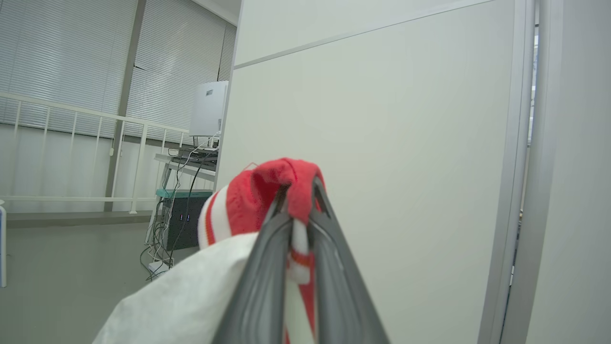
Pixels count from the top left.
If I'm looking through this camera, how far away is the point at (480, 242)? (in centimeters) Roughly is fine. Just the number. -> 47
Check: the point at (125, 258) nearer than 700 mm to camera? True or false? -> false
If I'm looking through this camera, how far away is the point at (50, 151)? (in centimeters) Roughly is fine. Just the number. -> 209
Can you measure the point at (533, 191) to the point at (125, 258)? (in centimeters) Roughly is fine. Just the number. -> 229
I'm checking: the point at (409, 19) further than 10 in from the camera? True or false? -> true
